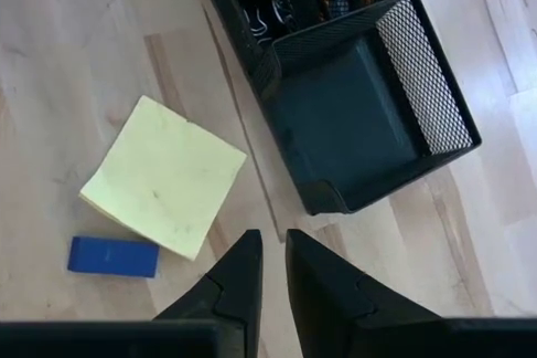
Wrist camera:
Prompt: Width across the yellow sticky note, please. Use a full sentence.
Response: Side to side, the width of the yellow sticky note is about 7.6 centimeters.

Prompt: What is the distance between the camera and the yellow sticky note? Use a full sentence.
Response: The depth of the yellow sticky note is 22.2 centimeters.

